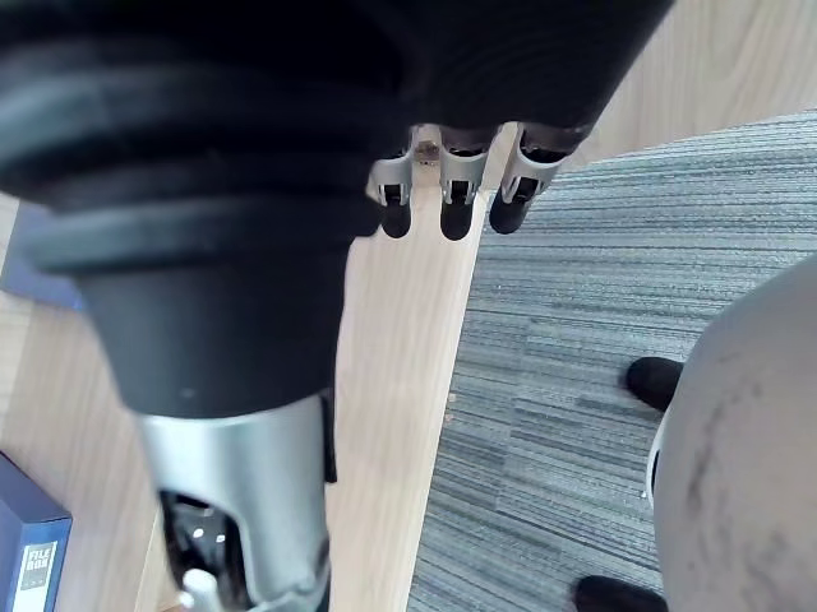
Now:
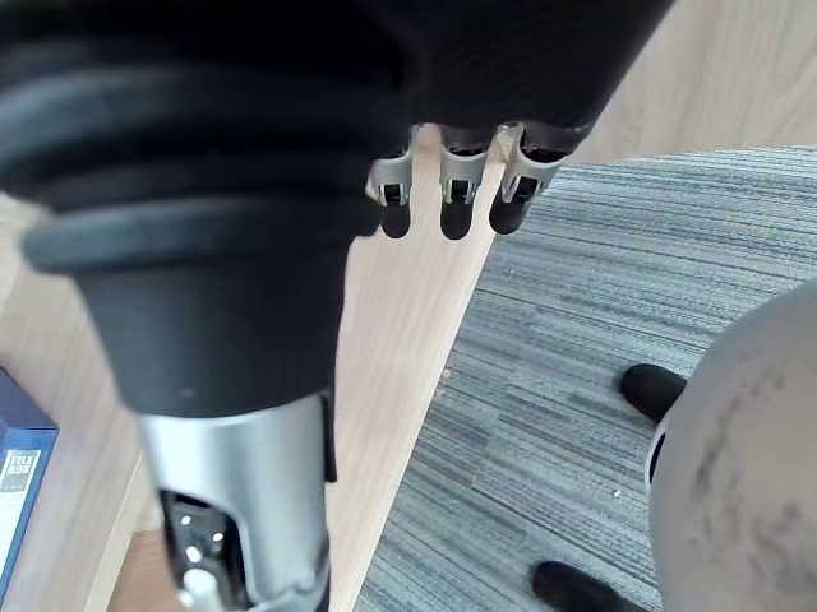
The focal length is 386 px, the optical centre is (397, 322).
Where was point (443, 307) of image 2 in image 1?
[438, 332]
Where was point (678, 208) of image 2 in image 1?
[649, 200]
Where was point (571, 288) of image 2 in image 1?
[560, 294]
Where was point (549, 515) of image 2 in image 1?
[580, 528]
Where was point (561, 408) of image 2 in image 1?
[571, 415]
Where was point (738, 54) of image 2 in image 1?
[672, 49]
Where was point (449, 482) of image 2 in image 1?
[474, 508]
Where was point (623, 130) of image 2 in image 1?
hidden
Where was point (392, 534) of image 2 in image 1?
[424, 573]
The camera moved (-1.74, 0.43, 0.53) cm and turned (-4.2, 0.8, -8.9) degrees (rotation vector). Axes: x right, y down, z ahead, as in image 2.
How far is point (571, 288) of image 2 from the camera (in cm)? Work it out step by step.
Match in image 1: (560, 294)
Lens distortion: small
With the camera's turn undone = (560, 294) rotated by (4.2, -0.8, 8.9) degrees = (559, 291)
Shift in x = 559 - 571 = -12 px
Pixels from centre = 559 - 397 = 162 px
Depth = (focal length × move right - pixels from centre × move ahead) / shift = (386 × (-1.74) - 162 × 0.53) / (-12) = (-671.64 - 85.86) / (-12) = -757.5 / (-12) = 63.1 cm
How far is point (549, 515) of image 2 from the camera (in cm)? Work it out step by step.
Match in image 1: (580, 528)
Lens distortion: small
With the camera's turn undone = (580, 528) rotated by (4.2, -0.8, 8.9) degrees = (536, 516)
Shift in x = 536 - 549 = -13 px
Pixels from centre = 536 - 397 = 139 px
Depth = (focal length × move right - pixels from centre × move ahead) / shift = (386 × (-1.74) - 139 × 0.53) / (-13) = (-671.64 - 73.67) / (-13) = -745.31 / (-13) = 57.3 cm
